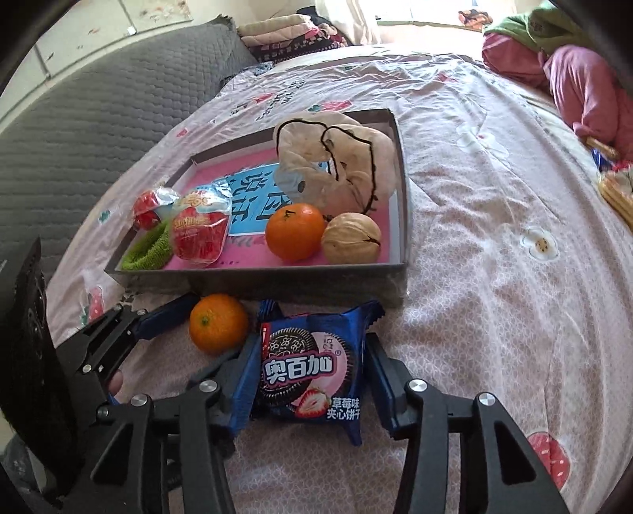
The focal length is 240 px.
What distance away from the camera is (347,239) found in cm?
12.1

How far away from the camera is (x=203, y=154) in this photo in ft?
1.028

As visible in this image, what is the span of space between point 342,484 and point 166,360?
0.148m

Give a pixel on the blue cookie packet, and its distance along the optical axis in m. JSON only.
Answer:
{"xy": [313, 366], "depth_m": 0.100}

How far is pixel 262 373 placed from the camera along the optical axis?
0.104 meters

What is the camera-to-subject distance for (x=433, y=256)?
0.139m

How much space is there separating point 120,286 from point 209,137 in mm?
359

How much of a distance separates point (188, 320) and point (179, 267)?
60 millimetres

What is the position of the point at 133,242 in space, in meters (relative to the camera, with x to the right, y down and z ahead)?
(-0.227, -0.043, 0.241)

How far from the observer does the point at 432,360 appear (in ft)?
0.343

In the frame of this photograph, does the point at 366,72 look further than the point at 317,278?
Yes

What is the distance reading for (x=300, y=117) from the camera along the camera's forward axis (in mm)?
164

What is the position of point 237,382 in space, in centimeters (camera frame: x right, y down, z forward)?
(-2.8, 3.8, 7.9)

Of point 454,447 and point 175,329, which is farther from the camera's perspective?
point 175,329

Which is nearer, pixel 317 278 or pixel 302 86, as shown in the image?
pixel 317 278

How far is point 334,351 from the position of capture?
0.101m

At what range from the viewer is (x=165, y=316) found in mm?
150

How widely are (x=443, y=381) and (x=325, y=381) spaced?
57 mm
